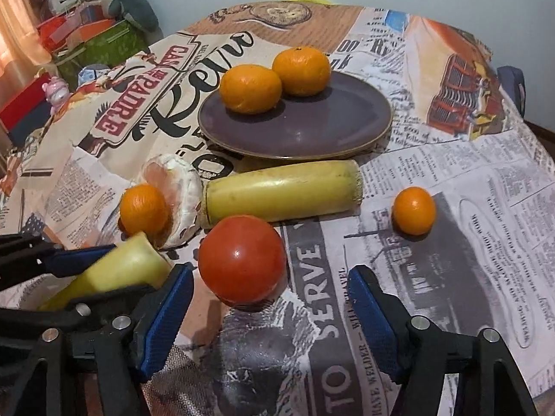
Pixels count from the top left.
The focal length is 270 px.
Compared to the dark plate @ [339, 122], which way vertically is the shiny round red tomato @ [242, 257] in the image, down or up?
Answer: down
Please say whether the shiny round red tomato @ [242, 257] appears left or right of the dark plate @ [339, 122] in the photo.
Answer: left
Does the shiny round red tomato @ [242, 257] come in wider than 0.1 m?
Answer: No
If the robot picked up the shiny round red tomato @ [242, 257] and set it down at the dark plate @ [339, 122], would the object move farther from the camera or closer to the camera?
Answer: farther
